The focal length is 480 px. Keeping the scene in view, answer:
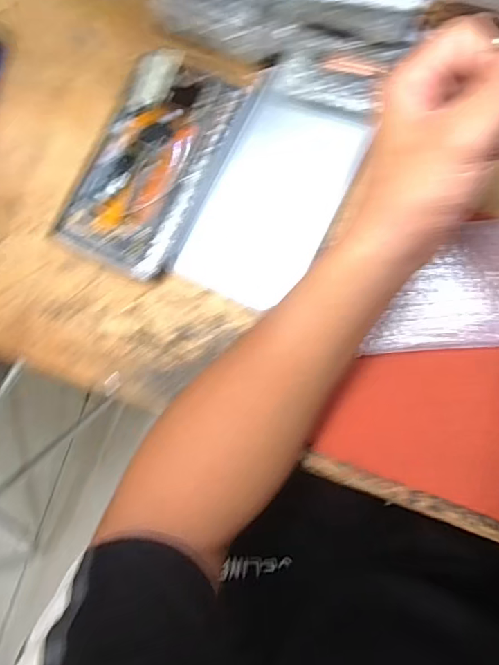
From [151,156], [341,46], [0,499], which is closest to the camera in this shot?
[341,46]

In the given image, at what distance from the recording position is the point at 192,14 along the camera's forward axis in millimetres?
326

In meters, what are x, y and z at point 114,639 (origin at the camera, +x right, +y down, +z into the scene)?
(-0.064, 0.147, 0.259)

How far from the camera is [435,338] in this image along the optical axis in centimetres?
33.3

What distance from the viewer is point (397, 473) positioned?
13.57 inches

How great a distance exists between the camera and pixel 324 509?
47.8 centimetres

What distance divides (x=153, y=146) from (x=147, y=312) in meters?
0.13

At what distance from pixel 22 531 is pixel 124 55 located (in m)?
1.01

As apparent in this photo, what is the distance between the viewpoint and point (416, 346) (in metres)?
0.34

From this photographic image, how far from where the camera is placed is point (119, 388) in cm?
38.7

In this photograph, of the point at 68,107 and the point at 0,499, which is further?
the point at 0,499

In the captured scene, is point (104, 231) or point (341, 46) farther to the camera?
point (104, 231)

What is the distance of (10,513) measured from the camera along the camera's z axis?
1.07 m

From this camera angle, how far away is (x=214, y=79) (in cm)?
36.7

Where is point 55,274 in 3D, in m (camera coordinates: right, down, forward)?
(-0.155, -0.050, 0.400)

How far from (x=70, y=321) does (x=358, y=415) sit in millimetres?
235

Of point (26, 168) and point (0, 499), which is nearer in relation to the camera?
point (26, 168)

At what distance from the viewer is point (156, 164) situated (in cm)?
36.6

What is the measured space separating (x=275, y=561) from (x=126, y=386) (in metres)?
0.22

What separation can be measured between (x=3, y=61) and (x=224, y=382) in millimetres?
356

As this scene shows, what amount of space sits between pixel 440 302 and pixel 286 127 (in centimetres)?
18.1

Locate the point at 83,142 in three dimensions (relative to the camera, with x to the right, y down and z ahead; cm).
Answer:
(-14.0, -16.4, 40.6)

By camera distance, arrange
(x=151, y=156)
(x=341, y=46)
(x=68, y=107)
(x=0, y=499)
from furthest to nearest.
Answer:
(x=0, y=499), (x=68, y=107), (x=151, y=156), (x=341, y=46)
